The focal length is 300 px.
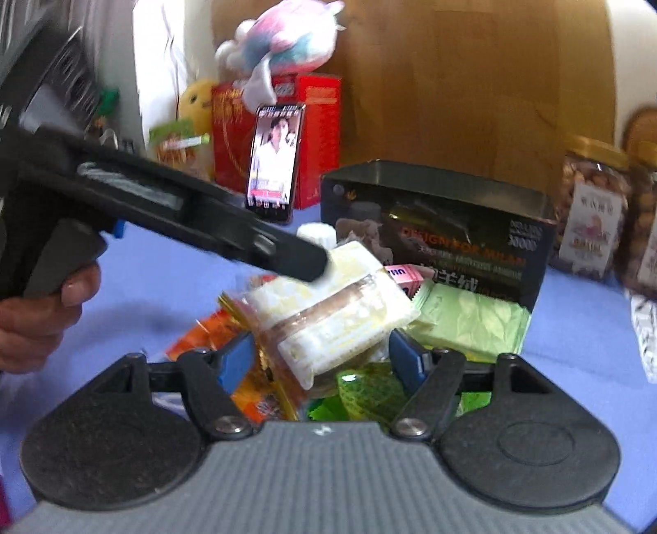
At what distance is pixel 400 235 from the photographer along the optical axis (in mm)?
247

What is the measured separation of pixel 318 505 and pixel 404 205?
0.225m

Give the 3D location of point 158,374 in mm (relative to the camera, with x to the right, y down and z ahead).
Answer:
(-49, 33, 78)

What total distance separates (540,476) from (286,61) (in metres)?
0.457

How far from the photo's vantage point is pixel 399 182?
0.348 meters

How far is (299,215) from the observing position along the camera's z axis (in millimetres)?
409

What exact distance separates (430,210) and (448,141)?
24.3 centimetres

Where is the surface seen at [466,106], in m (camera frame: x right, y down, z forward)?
(0.203, -0.220, 0.353)

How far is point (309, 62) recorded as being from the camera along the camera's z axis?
0.369 meters

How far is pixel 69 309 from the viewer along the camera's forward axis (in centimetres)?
11.2

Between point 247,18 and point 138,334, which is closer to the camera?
point 138,334

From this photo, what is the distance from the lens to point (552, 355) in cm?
16.7

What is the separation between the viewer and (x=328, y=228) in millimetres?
242

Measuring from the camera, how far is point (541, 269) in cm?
18.7

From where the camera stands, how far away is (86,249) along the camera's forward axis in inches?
4.12

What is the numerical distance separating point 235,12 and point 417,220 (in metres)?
0.611

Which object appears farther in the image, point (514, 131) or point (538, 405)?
point (514, 131)

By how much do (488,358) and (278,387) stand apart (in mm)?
124

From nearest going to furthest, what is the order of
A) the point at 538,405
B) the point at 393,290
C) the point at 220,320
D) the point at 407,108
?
1. the point at 538,405
2. the point at 393,290
3. the point at 220,320
4. the point at 407,108

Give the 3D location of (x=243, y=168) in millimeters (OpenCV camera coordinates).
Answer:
(-130, -159, 483)

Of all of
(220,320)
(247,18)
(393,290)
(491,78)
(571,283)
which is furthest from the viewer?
(247,18)

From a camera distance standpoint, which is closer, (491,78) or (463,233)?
(463,233)

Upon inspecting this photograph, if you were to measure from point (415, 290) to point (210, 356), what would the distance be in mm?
172
